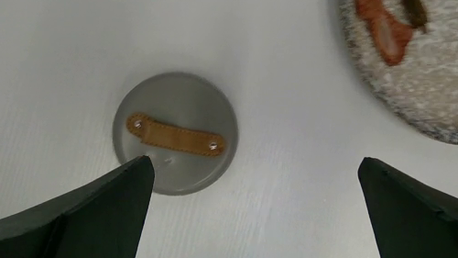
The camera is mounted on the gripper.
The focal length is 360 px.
Input: How far off is the orange strap seen at (175,133) from whoever took this picture? [inches] A rough figure will do.
Output: Maybe 12 inches.
